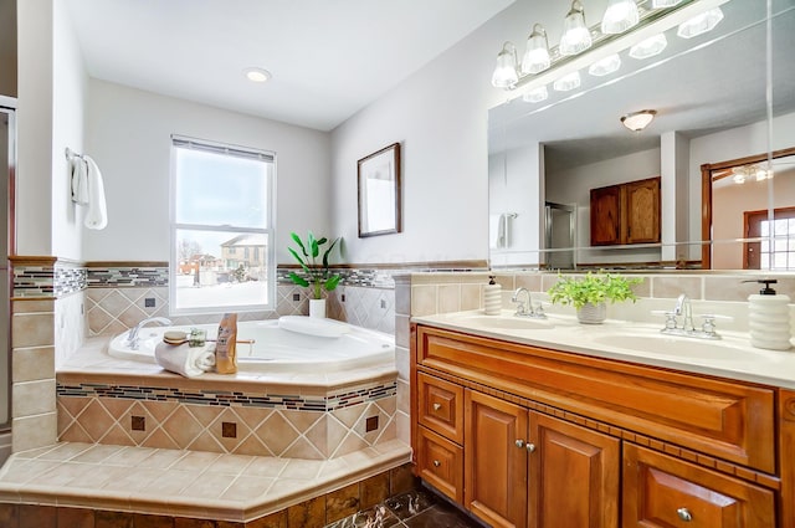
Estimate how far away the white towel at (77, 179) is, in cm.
210.5
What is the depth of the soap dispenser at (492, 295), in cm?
184.2
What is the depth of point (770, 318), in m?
1.046
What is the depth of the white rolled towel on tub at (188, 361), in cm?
182.3
